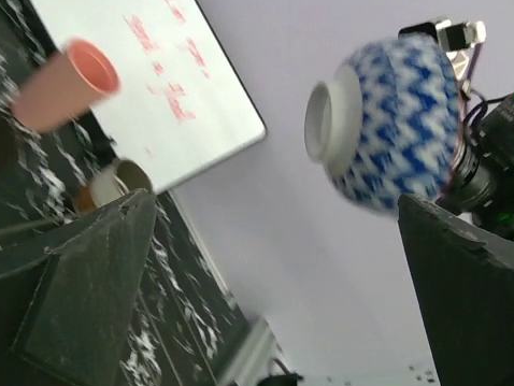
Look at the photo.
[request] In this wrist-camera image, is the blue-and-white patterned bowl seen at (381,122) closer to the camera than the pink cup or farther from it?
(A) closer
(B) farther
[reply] A
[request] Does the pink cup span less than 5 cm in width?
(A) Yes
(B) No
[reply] B
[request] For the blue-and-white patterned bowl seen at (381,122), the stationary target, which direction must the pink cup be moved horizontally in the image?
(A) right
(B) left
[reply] A
